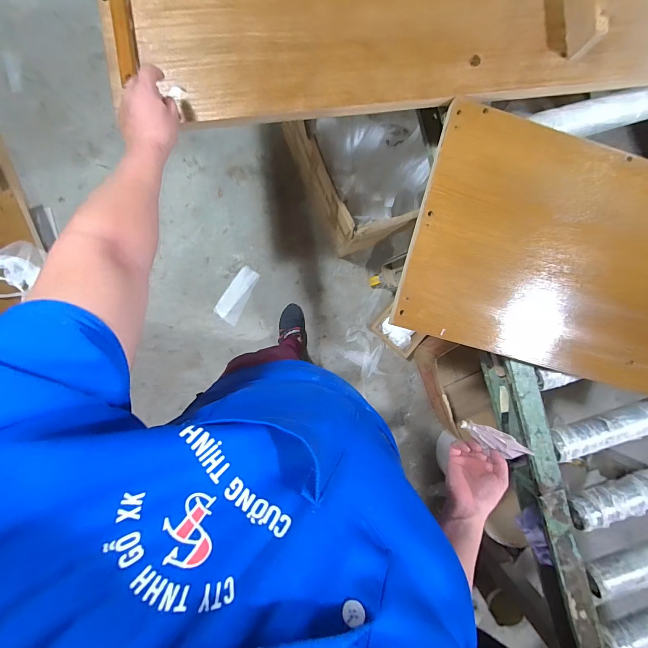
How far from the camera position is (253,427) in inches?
7.70

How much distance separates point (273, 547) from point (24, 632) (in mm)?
94

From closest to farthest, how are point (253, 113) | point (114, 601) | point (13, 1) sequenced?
point (114, 601)
point (253, 113)
point (13, 1)

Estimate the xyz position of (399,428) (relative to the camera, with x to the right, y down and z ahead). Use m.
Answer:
(0.313, 0.429, 1.358)

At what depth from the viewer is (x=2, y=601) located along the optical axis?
111mm

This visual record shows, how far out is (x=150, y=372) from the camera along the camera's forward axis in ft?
4.16

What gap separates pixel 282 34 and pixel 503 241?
508 millimetres

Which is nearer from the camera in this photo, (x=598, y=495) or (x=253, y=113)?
(x=253, y=113)

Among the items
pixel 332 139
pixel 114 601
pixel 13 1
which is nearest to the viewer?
pixel 114 601

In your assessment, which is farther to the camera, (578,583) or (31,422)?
(578,583)

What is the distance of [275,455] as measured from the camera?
19.9cm

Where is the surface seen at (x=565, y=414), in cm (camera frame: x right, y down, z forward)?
(99.5, 37.2, 135.8)

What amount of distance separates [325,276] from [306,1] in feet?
2.76

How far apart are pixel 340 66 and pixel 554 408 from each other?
1484 millimetres

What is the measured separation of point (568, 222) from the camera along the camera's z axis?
1.959 feet

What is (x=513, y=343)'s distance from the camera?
162.0 cm

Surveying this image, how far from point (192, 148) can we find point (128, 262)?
1.20 metres

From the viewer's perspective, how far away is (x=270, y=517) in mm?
175

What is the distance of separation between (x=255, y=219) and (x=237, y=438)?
1247 millimetres

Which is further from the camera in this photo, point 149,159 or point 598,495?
point 598,495

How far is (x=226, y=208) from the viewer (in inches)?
51.45

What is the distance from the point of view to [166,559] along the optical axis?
5.63 inches

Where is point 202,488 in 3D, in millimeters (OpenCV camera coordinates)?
(-62, 84, 168)
